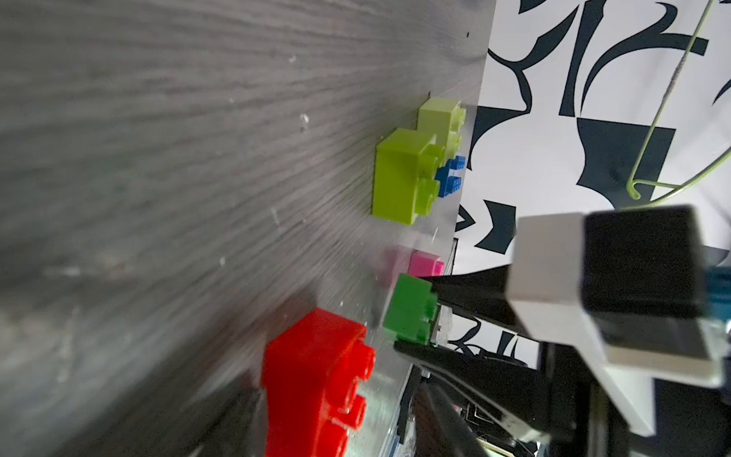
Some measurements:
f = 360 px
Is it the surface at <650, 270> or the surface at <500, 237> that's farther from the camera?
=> The surface at <500, 237>
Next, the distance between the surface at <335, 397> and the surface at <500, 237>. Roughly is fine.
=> 27 inches
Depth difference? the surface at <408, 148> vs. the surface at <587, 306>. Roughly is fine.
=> 2 inches
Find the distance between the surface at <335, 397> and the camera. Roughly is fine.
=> 4 inches
